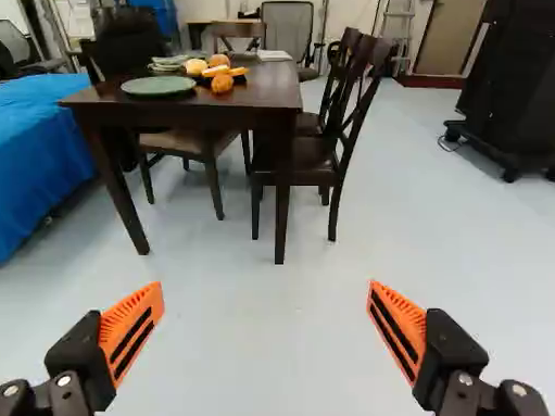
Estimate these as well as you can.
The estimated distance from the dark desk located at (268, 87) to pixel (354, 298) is 92.4 centimeters.
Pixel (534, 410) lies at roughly 9.1 centimeters from the camera.
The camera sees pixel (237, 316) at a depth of 101.0 centimeters.
